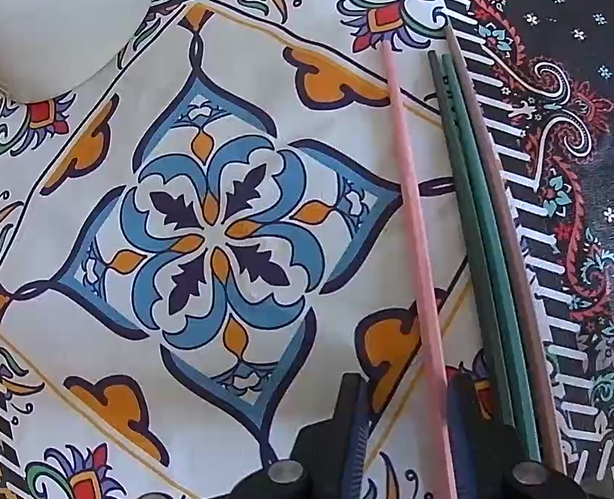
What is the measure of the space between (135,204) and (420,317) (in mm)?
99

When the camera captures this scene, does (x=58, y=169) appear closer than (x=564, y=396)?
No

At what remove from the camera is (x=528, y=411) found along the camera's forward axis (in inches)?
4.60

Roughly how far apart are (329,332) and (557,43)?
0.15m

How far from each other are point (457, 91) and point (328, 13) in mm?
58

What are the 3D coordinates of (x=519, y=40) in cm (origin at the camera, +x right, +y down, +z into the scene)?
(7.9, -8.5, 14.7)

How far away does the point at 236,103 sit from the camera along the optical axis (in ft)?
0.48

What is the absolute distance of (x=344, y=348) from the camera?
0.13 m

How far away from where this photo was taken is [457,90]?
0.469 feet

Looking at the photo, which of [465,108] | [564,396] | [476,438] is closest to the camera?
[476,438]

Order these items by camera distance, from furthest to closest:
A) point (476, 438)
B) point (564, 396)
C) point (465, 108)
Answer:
point (465, 108) > point (564, 396) > point (476, 438)

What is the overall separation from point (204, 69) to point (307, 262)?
0.264ft

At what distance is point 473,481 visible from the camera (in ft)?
0.23

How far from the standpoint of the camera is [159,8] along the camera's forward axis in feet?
0.52

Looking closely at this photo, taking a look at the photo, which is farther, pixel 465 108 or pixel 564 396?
pixel 465 108

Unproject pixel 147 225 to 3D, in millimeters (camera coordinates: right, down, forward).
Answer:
(-53, -8, 139)

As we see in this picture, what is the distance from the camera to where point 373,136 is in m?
0.14

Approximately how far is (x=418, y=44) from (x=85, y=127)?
0.13 meters

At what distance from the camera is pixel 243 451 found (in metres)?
0.12

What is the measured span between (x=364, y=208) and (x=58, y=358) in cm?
11.5

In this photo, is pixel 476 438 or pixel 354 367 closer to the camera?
pixel 476 438

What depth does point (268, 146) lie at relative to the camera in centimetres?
14.2

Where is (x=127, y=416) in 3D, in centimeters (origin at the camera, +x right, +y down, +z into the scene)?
(-6.0, 5.1, 12.7)
